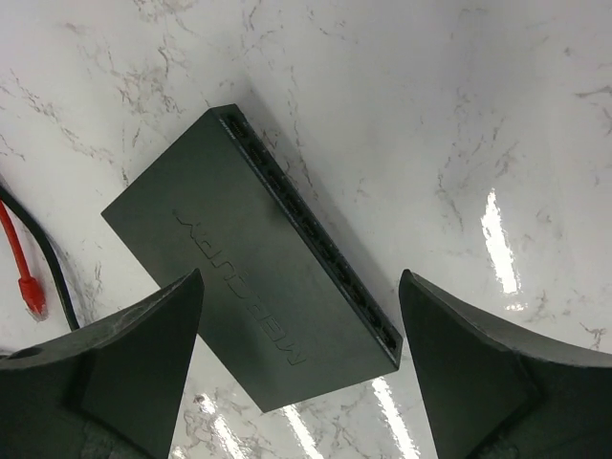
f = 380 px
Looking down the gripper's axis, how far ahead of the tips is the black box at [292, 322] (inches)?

around 0.4 inches

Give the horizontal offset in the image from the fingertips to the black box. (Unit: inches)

left by 0.2 inches

